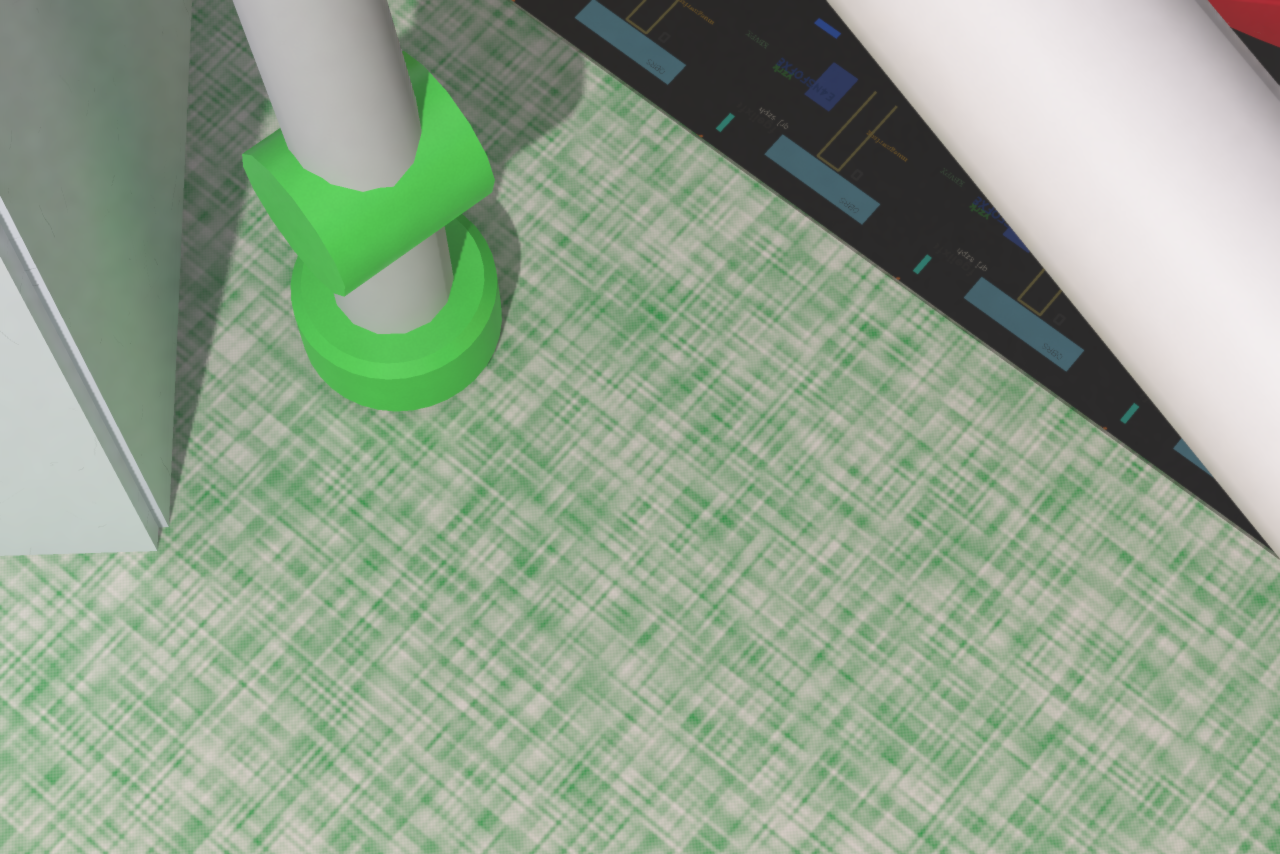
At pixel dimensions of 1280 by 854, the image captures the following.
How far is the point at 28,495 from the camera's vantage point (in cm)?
81.3

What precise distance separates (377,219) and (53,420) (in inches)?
4.42

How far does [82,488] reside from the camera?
31.85 inches

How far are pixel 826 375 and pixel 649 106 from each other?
0.12 meters

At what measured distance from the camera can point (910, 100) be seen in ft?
1.21

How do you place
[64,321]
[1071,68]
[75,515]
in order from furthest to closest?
1. [75,515]
2. [64,321]
3. [1071,68]

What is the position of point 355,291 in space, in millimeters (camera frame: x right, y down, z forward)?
(-91, -44, 829)

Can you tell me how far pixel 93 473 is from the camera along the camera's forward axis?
0.80 meters

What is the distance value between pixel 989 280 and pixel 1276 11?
33.25 inches

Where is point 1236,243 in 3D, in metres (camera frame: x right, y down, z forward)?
(0.079, -0.024, 0.341)

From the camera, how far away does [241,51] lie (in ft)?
3.08

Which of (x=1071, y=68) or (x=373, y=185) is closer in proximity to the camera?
(x=1071, y=68)

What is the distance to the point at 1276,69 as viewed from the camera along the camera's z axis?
162.6 centimetres

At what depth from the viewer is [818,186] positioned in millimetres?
1597

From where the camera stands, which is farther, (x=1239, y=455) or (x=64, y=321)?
(x=64, y=321)

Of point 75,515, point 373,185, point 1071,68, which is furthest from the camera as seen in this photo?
point 75,515

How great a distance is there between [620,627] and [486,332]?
0.11m

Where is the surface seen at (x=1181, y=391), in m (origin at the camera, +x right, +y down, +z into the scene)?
(0.074, -0.005, 0.351)

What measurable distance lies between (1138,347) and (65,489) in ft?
1.71

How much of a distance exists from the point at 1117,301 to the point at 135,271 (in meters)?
0.52

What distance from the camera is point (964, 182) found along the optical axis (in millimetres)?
1597

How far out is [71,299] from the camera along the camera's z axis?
2.383 feet

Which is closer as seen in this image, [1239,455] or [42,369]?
[1239,455]
